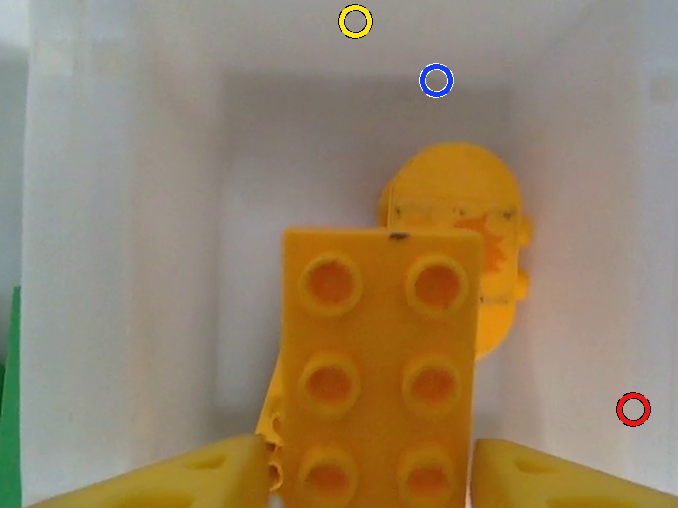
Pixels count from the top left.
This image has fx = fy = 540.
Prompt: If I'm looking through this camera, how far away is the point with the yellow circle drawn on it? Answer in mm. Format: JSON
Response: {"value_mm": 137}

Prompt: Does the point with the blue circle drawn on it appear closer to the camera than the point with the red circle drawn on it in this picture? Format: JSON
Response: {"value": false}

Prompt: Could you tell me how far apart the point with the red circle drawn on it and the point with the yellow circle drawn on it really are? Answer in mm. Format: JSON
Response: {"value_mm": 112}

